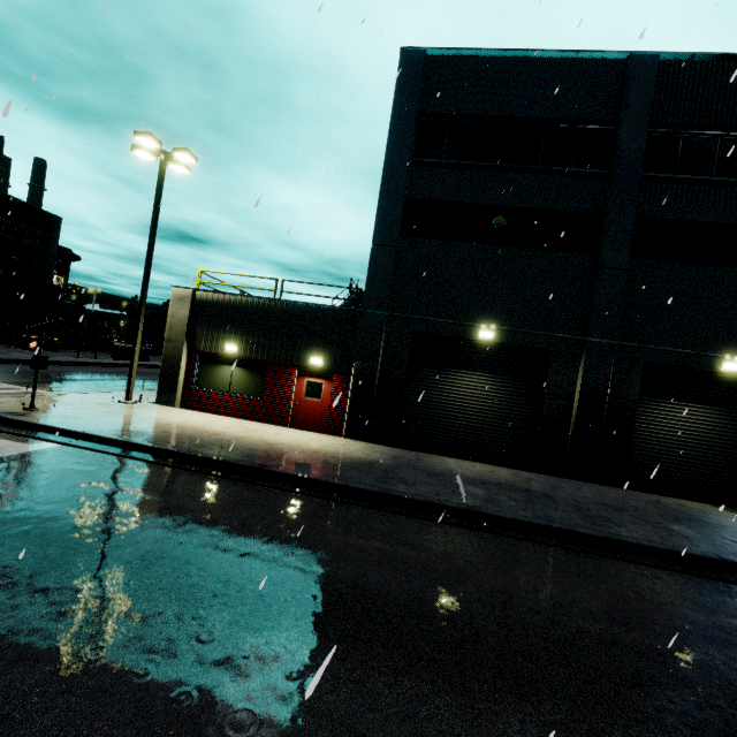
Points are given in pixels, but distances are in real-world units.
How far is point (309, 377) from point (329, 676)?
11.4 metres

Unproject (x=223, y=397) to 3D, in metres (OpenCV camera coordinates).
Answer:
(-5.86, 1.19, 14.95)

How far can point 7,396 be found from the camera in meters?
12.4

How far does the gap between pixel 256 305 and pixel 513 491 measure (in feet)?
37.3

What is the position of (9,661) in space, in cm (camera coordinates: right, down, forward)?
(-320, 261, 329)

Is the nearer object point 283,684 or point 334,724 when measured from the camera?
point 334,724

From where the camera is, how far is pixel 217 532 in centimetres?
608

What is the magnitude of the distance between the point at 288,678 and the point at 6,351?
3903 centimetres

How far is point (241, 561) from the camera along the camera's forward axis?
5.36 meters

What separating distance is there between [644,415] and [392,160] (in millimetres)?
12995

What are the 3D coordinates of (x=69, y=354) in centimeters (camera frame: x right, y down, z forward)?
(-2912, -140, 3591)

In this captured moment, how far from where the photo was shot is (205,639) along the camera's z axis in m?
3.85

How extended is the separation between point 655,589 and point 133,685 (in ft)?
25.6

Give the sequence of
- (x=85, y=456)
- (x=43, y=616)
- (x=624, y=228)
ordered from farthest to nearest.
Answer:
(x=624, y=228)
(x=85, y=456)
(x=43, y=616)

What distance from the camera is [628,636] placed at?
497cm

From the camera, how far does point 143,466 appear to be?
8570 millimetres

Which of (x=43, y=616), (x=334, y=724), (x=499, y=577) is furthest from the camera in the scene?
(x=499, y=577)

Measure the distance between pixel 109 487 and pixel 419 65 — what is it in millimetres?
16751

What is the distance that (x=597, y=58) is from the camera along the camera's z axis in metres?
13.1

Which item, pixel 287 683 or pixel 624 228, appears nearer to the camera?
pixel 287 683

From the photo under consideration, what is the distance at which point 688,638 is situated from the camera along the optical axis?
5.12 metres

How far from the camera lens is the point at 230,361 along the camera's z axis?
15.1m

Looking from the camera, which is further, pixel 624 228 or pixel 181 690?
pixel 624 228
